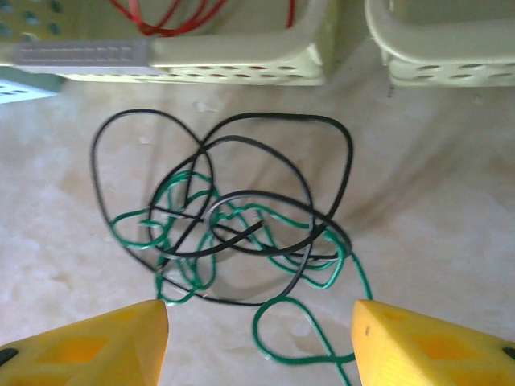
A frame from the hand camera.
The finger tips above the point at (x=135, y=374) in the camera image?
Yes.

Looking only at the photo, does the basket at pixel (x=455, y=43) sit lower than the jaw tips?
No.

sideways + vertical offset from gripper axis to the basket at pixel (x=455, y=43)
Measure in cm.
To center the basket at pixel (x=455, y=43) on the tool axis, the gripper moves 5.3 centimeters right and 7.3 centimeters up.

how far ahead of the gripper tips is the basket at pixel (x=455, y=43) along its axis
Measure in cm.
Ignoring sideways offset, the basket at pixel (x=455, y=43) is ahead of the fingertips along the gripper's axis by 2.6 centimeters.

